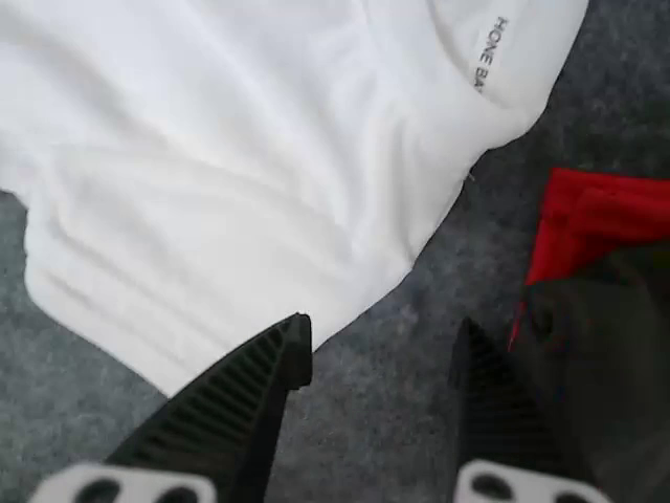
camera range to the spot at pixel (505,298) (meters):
0.20
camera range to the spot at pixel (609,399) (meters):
0.14
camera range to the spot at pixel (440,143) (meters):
0.18
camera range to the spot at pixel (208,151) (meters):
0.18
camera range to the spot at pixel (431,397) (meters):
0.22
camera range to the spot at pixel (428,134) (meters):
0.18
